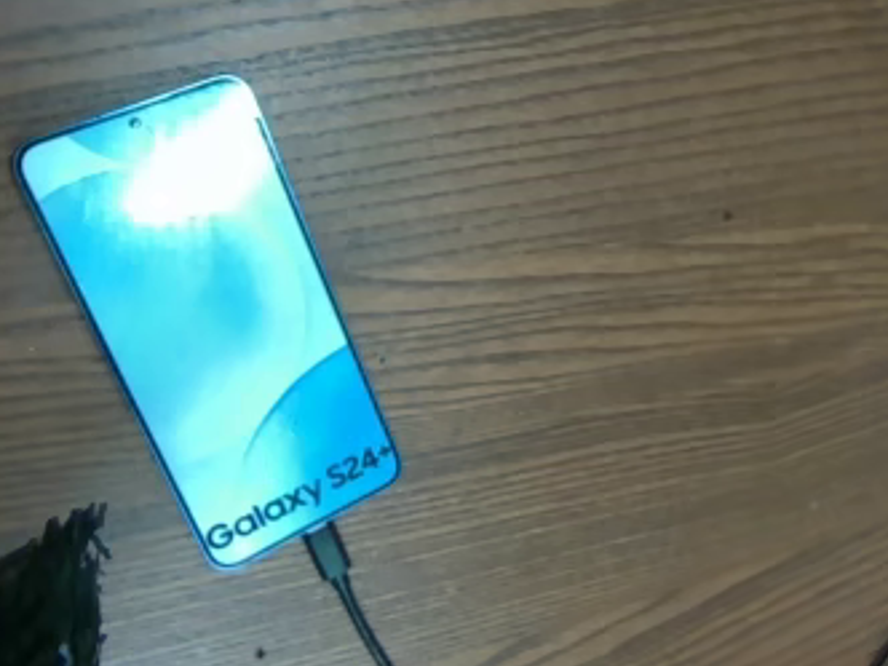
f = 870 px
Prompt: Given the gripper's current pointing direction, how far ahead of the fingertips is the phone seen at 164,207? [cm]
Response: 19.1 cm.

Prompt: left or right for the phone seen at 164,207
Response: Left.

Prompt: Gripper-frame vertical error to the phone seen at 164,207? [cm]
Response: 3.1 cm down.

